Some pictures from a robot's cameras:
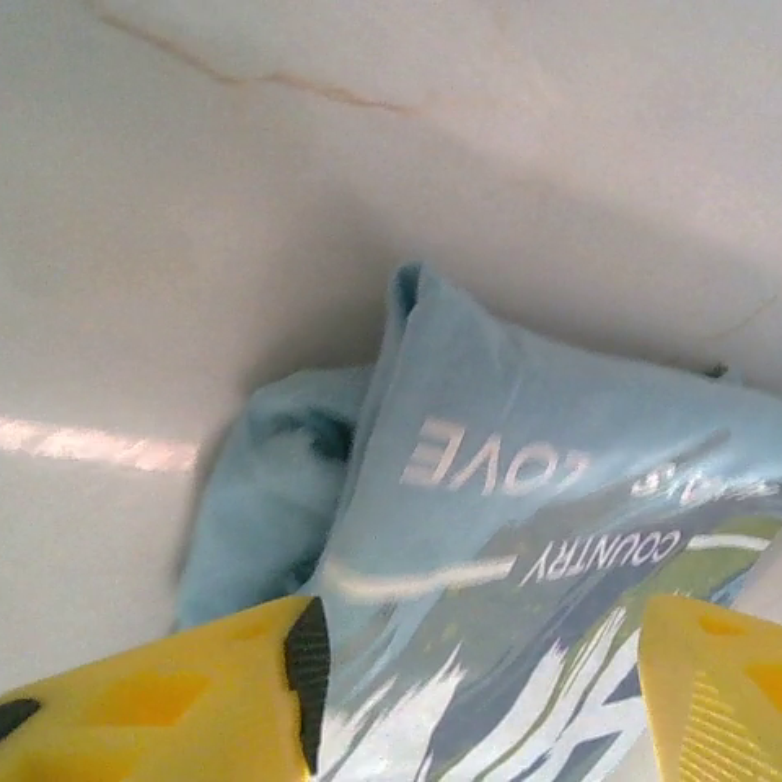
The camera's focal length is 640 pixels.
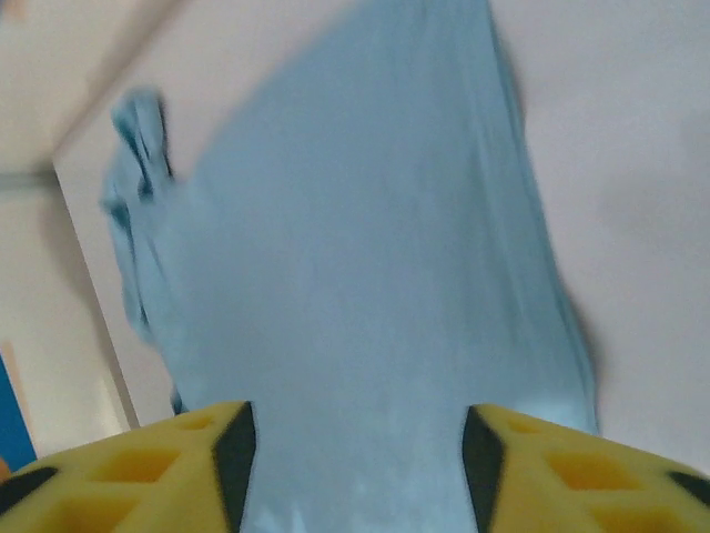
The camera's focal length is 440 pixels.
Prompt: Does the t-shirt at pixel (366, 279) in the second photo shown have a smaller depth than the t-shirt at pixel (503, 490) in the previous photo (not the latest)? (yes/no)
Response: no

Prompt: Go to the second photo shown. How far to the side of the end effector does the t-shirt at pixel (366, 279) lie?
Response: right 7 millimetres

